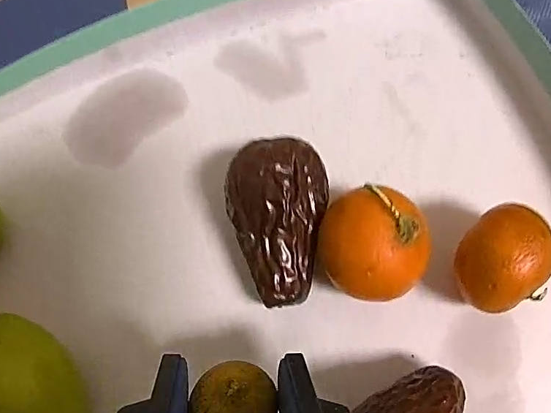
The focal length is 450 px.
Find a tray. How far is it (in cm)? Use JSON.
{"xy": [394, 55], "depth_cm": 17.1}
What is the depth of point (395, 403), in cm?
11.1
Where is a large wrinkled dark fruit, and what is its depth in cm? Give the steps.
Pixel: (275, 180)
Opposite edges: (272, 139), (287, 304)
Size in the image = √((287 − 272)² + (304 − 139)²) = 166 px
Physical size ≈ 5.2 cm
Depth = focal length × physical size / size in the image = 450 × 5.2 / 166 = 14.1 cm
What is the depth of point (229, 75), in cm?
18.5
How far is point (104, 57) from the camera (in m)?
0.192
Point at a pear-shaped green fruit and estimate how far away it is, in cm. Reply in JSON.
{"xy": [32, 391], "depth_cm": 12.7}
